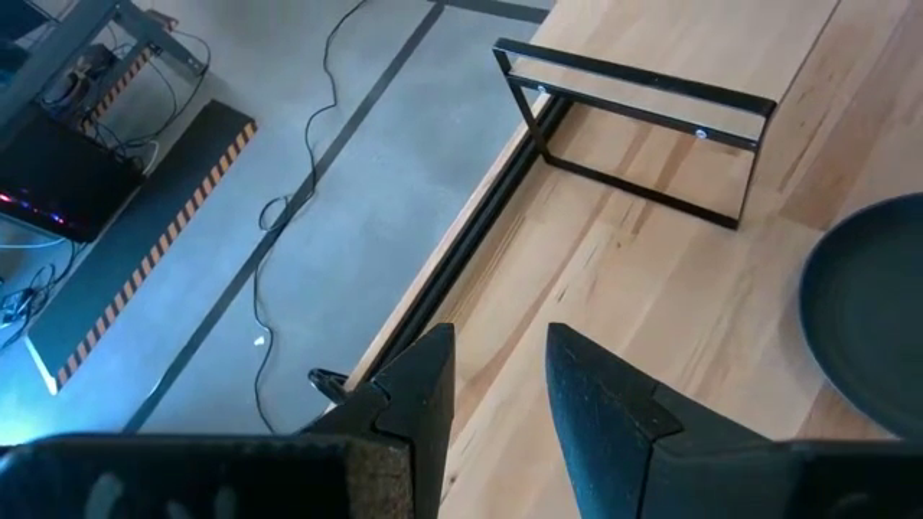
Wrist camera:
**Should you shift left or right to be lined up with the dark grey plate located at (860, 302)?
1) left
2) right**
2)

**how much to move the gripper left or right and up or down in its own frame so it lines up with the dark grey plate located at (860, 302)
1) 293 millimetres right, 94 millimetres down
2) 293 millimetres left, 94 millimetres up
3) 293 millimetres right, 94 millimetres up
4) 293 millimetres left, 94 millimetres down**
1)

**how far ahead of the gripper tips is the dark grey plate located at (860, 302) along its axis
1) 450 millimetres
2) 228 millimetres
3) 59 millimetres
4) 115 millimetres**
2)

